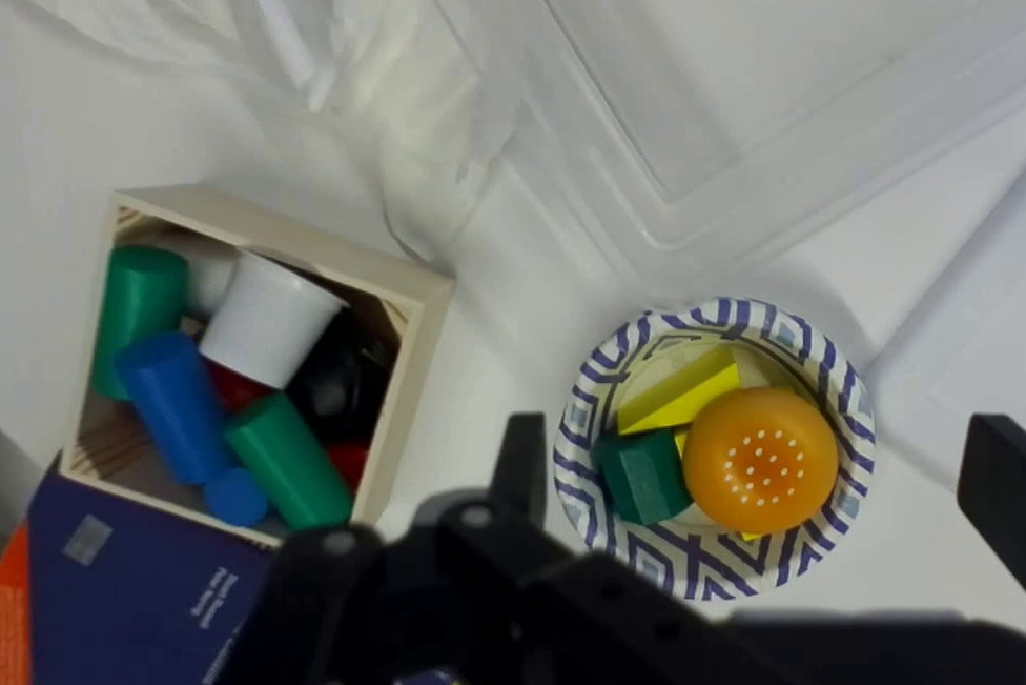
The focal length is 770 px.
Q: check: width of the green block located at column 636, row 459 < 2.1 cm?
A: No.
